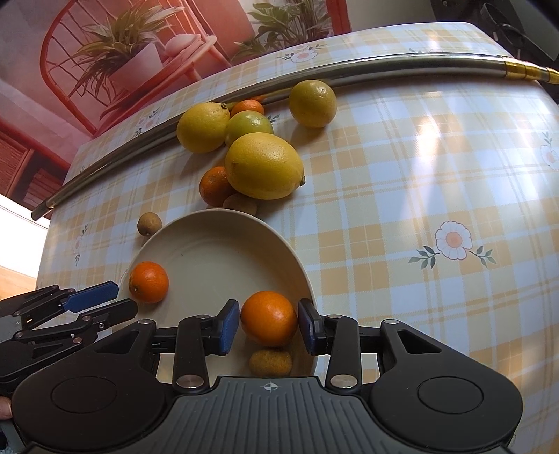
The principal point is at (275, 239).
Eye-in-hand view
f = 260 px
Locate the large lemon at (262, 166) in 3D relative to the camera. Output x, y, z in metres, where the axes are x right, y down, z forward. -0.003, -0.056, 0.181
